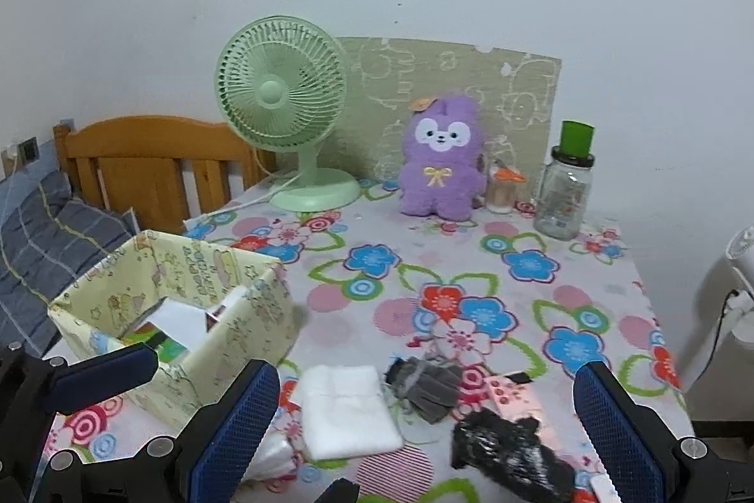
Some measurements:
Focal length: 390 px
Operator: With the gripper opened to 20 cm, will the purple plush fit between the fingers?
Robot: yes
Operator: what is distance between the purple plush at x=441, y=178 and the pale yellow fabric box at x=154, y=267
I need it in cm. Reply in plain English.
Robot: 43.5 cm
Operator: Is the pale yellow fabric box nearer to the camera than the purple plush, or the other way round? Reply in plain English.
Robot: The pale yellow fabric box.
